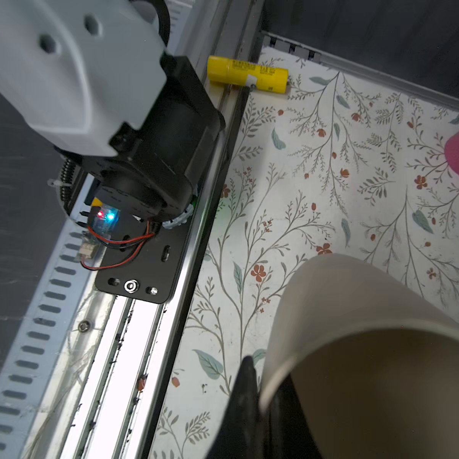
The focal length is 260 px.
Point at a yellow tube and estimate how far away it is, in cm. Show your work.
Pixel: (248, 74)
Endpoints: (207, 68), (287, 81)
Apparent span = √((287 - 207)² + (81 - 68)²) = 81 px
Real span ≈ 9.8 cm
Depth = focal length × real span / apparent span = 260 × 9.8 / 81 = 31.5 cm
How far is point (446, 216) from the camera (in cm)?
32.8
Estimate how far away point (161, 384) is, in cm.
23.9
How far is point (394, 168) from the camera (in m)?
0.333
